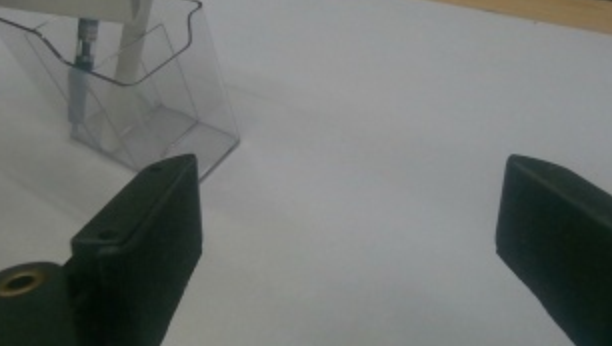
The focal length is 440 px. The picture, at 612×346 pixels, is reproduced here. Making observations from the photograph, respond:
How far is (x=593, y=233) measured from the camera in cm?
7.0

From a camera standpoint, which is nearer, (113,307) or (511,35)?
(113,307)

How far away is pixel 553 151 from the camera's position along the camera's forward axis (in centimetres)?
26.9

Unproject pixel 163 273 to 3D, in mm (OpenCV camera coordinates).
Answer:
(-24, 17, 73)

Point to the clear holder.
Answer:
(141, 85)

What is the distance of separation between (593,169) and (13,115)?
423 mm

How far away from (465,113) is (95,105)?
237 millimetres

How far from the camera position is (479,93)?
12.31 inches

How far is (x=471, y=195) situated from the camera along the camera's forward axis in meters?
0.253

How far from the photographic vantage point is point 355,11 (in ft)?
1.339

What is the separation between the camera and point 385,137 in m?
0.292

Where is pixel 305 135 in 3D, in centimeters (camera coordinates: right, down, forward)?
(-0.1, -2.7, 30.2)

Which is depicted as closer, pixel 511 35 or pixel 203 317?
pixel 203 317

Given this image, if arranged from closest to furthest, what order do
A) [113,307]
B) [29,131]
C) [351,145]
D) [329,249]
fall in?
[113,307] < [329,249] < [351,145] < [29,131]

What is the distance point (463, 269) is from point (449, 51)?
0.655ft

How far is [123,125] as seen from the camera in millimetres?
241

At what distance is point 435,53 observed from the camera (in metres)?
0.352
